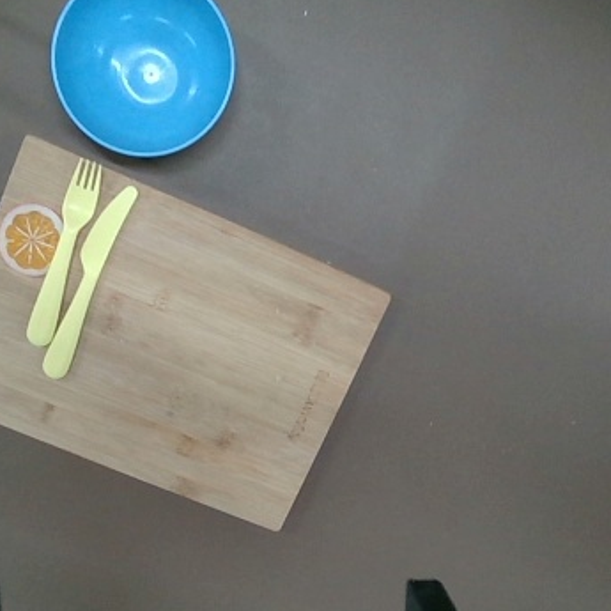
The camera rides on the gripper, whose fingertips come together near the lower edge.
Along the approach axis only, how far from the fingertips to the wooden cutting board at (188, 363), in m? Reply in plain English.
The axial distance from the jaws to the wooden cutting board at (188, 363) is 0.425 m.
